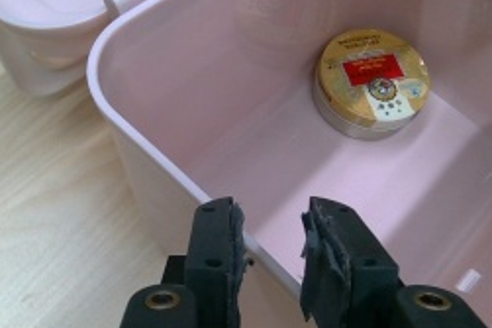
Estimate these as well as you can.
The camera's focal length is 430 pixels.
- Which way does the round tin seen at <371, 85> travel if it's shoved outward, away from the photo's middle, left or right?
- Right
- If the goal is to get the round tin seen at <371, 85> farther from the photo's vertical midline, should I tap its right or left side?
- Left
